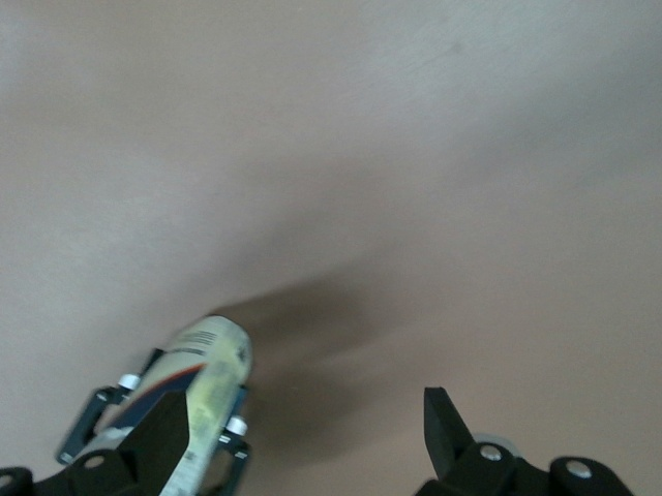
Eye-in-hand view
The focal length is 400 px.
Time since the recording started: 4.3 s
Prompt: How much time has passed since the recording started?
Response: 4.3 s

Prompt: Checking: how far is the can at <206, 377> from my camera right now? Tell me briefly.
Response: About 0.31 m from the camera.

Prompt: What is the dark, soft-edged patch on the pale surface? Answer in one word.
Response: Shadow

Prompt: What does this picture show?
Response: A plain pale surface with a shadow, a light-coloured rounded container with a printed label at the lower left, and black gripper parts along the bottom.

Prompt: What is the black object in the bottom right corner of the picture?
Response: A gripper finger

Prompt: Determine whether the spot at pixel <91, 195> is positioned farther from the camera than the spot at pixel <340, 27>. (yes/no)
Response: Yes.

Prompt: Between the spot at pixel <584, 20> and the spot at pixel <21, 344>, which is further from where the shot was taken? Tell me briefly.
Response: The spot at pixel <21, 344> is further away.

